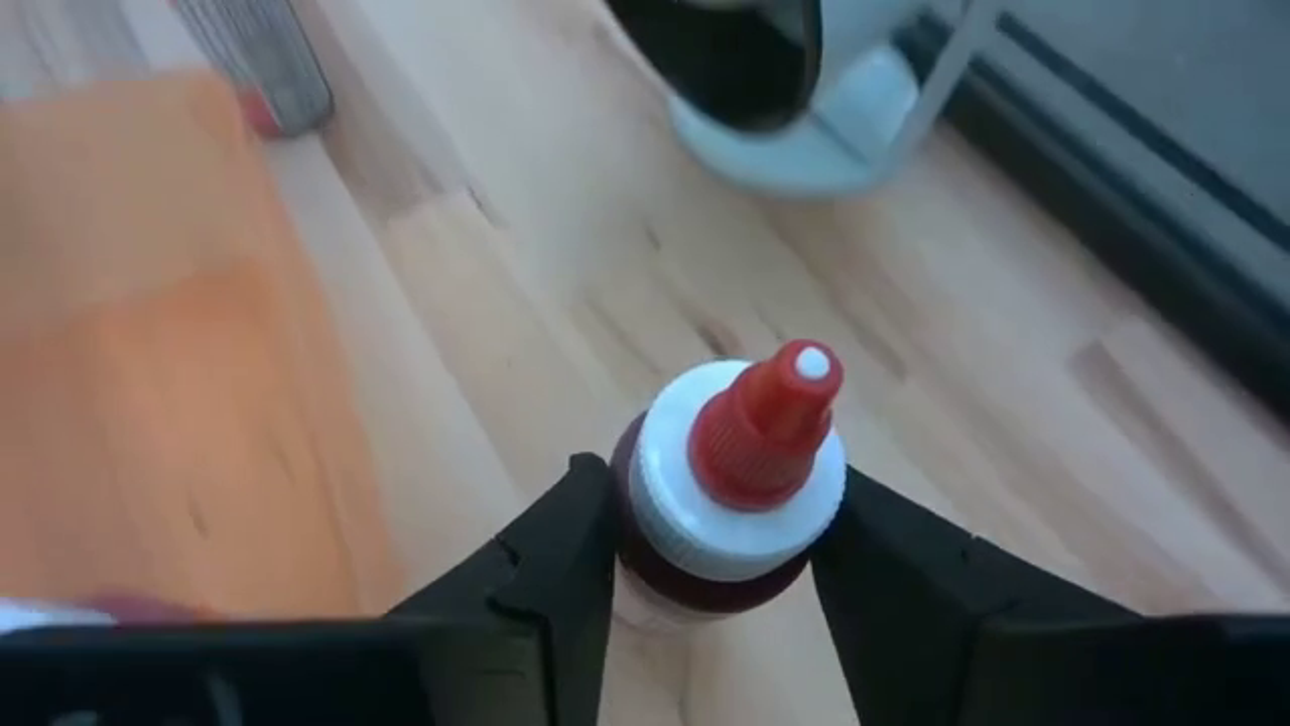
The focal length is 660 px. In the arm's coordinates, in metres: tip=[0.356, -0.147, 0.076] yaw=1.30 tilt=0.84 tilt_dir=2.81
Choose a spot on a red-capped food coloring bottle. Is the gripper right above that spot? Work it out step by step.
Red-capped food coloring bottle: pixel (730, 474)
Where the gripper would land: (710, 477)
Offset right in the image ~ -0.003 m
Offset up in the image ~ -0.009 m
Image right, in the arm's axes = (cos(yaw), sin(yaw)) = (cos(1.30), sin(1.30)) = (0.267, 0.964)
Image up, in the arm's axes = (-sin(yaw), cos(yaw)) = (-0.964, 0.267)
Move = offset right * image right + offset up * image up = -0.003 * (0.267, 0.964) + (-0.009) * (-0.964, 0.267) = (0.008, -0.005) m
New position = tip + move = (0.356, -0.147) + (0.008, -0.005) = (0.364, -0.152) m
Length of the move = sqrt(0.008**2 + (-0.005)**2) = 0.009 m
Lined up (within 0.02 m)? 0.009 < 0.02, so yes
